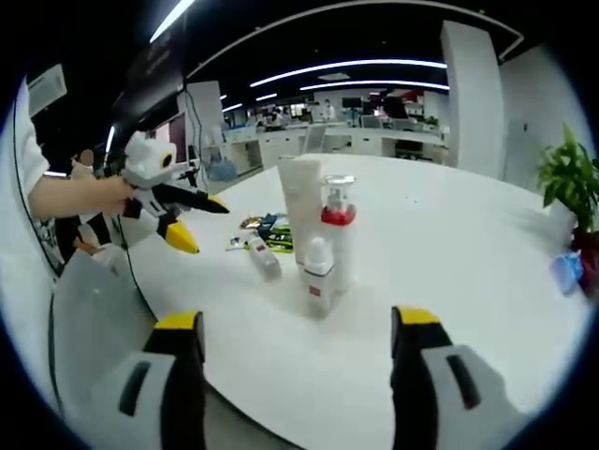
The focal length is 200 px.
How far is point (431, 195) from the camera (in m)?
0.518
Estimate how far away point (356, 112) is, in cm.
461.8
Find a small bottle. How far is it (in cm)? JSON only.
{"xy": [319, 264], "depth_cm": 20.4}
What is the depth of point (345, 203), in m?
0.217
